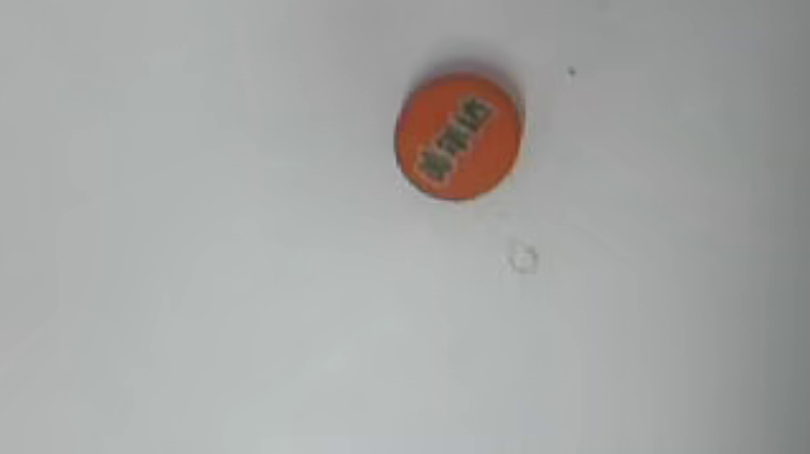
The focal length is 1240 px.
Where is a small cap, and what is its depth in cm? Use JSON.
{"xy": [460, 130], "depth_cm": 27.0}
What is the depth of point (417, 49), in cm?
27.6
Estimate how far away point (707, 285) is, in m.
0.276
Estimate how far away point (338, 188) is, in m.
0.288
